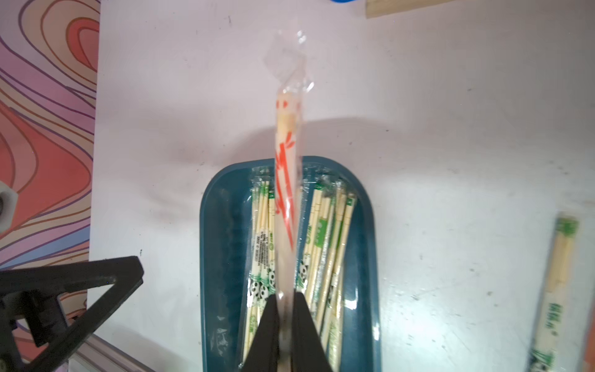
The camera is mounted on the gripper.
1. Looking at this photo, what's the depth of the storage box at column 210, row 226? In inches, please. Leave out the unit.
8.7
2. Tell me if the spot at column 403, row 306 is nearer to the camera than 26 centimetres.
yes
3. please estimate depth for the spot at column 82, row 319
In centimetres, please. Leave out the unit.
12.4
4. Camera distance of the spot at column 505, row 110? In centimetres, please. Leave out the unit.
17.4
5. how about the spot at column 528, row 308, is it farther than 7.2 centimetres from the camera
yes
